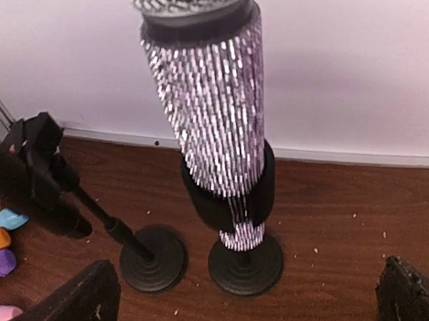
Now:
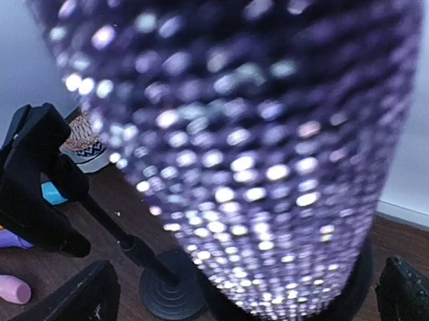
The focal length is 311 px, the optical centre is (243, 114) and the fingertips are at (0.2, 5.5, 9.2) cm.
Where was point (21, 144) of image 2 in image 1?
[33, 146]
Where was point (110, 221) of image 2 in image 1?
[95, 207]
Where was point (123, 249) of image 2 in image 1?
[108, 230]
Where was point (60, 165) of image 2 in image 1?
[58, 162]
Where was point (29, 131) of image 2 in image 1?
[37, 135]
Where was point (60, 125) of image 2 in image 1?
[56, 129]
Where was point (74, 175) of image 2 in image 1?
[68, 169]
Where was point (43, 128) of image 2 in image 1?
[45, 131]
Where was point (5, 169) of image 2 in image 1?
[31, 165]
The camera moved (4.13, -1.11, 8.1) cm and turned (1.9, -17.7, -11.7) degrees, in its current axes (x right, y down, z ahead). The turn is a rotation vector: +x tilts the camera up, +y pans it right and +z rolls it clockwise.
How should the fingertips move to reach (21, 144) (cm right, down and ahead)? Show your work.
In image 1: (33, 146)
Lens distortion: large, but it mostly cancels out here
Without the rotation = (33, 146) rotated by (-1.9, 17.7, 11.7) degrees = (148, 123)
Disparity in x = 148 - 21 = 127 px
Pixels from centre = 148 - 243 = -95 px
Depth = (focal length * move right - pixels from centre * move ahead) / disparity = (311 * 4.13 - (-95) * 8.1) / 127 = (1284.43 - (-769.5)) / 127 = 2053.93 / 127 = 16.2 cm
Right of the camera: about -14.1 cm
Down from the camera: about 1.8 cm
Offset = (right, down, depth) - fingertips = (-14.1, 1.8, 16.2) - (0.2, 5.5, 9.2) = (-14.3, -3.7, 7.0) cm
Would closing now pinch that exact spot? no
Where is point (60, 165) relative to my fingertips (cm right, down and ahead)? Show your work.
In image 1: (58, 162)
Lens distortion: large, but it mostly cancels out here
Without the rotation = (58, 162) rotated by (-1.9, 17.7, 11.7) degrees = (164, 141)
Disparity in x = 164 - 60 = 104 px
Pixels from centre = 164 - 243 = -79 px
Depth = (focal length * move right - pixels from centre * move ahead) / disparity = (311 * 4.13 - (-79) * 8.1) / 104 = (1284.43 - (-639.9)) / 104 = 1924.33 / 104 = 18.5 cm
Right of the camera: about -12.4 cm
Down from the camera: about 3.5 cm
Offset = (right, down, depth) - fingertips = (-12.4, 3.5, 18.5) - (0.2, 5.5, 9.2) = (-12.6, -2.0, 9.3) cm
Would closing now pinch that exact spot? no
